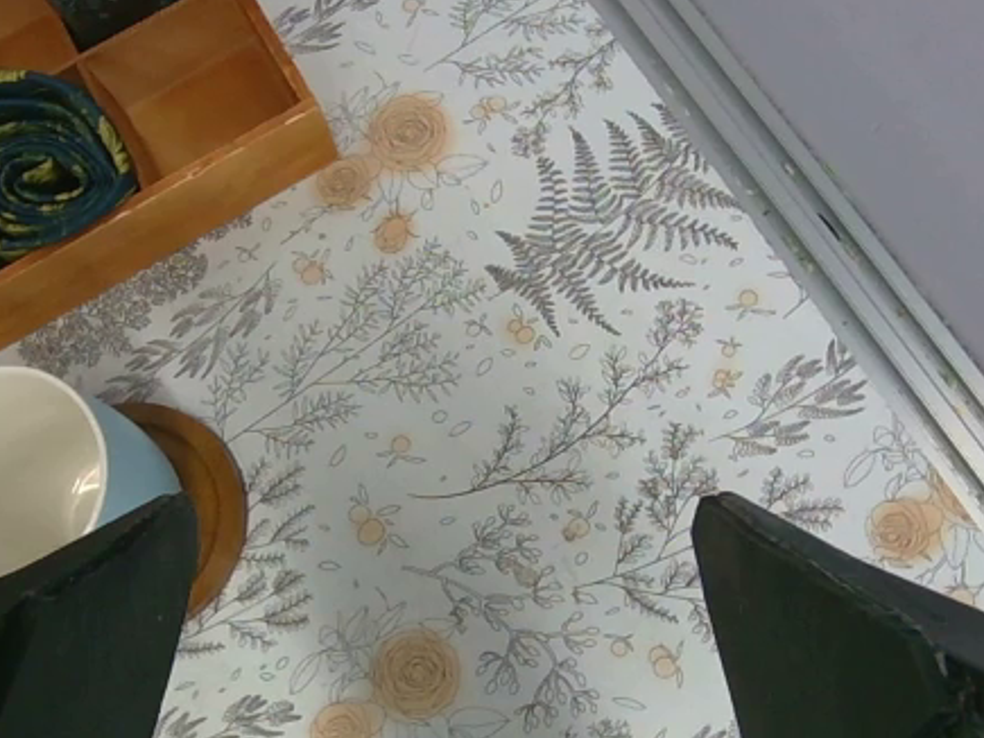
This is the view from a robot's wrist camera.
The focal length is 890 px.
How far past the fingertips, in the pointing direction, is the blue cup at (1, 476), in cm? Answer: Approximately 12.7 cm.
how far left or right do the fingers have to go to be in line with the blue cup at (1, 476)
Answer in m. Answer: 0.183 m to the left, approximately.
